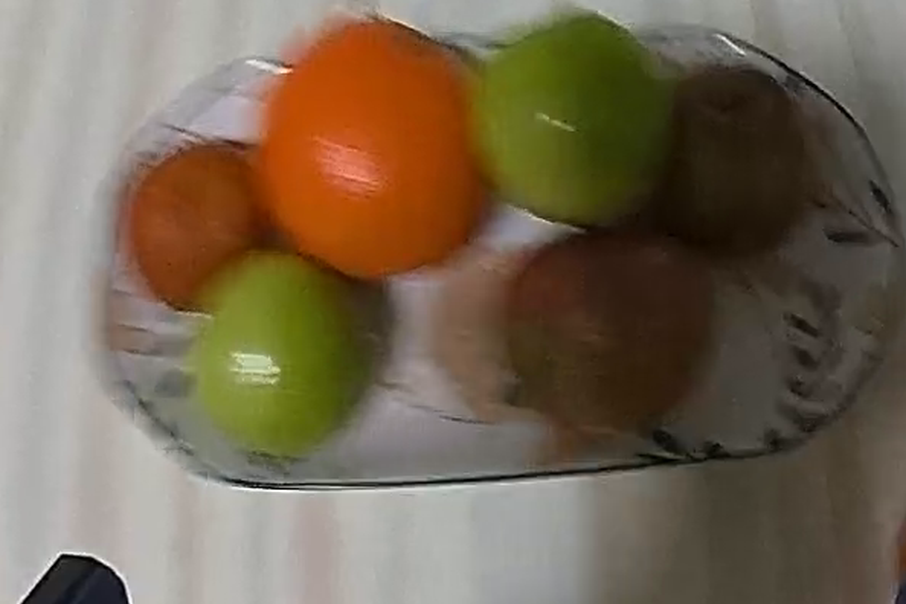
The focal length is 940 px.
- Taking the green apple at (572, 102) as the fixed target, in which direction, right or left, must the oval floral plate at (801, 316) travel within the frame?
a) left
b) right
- a
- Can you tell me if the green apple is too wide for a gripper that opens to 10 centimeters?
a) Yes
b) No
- b
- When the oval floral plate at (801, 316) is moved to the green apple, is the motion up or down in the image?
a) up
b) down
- a
